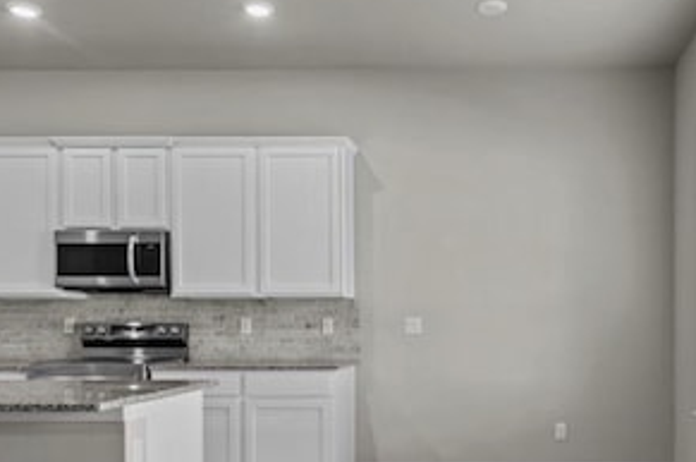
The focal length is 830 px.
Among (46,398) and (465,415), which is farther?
(465,415)

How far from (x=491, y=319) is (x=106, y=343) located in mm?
2618

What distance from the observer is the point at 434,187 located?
19.1 feet

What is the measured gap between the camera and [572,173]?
5.66 meters

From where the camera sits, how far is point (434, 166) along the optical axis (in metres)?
5.85

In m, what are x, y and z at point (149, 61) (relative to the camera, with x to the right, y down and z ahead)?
(-1.28, -1.11, 6.08)

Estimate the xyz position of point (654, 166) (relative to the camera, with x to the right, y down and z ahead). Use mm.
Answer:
(2124, -461, 5564)

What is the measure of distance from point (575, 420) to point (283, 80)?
3127 millimetres

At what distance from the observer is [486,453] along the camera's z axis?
5577 mm

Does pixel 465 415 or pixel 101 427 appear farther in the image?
pixel 465 415

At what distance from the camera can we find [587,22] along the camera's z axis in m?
4.87

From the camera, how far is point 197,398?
3.90 metres

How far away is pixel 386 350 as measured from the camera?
19.0 ft

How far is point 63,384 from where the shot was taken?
3873mm

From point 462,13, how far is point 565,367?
243 cm

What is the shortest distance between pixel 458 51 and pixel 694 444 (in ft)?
9.62

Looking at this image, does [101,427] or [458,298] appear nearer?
[101,427]

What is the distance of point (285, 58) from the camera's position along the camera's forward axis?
19.2 ft

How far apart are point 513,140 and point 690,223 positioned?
1.40 m

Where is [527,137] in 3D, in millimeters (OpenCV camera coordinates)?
(1255, -651, 5746)

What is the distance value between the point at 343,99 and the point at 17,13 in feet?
6.46
